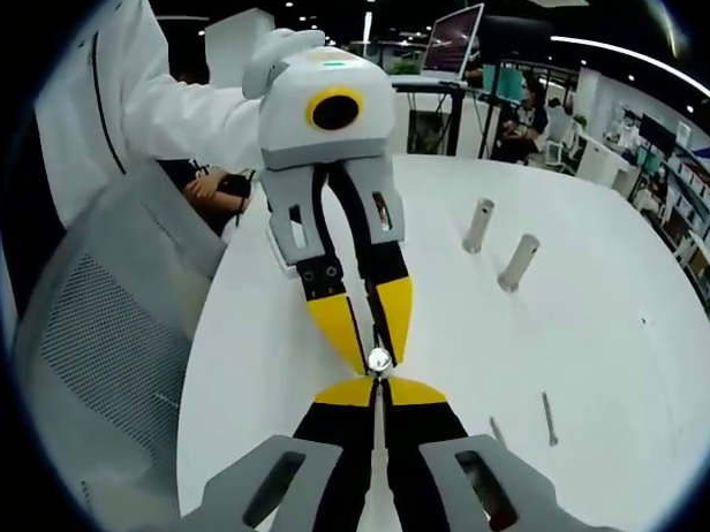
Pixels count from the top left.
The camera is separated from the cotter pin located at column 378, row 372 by 12.3 cm.
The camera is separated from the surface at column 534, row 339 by 18.3 cm.
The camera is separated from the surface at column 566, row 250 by 26.9 cm.
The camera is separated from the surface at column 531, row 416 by 13.3 cm.
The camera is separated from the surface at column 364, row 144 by 12.9 cm.
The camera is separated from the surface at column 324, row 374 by 18.0 cm.
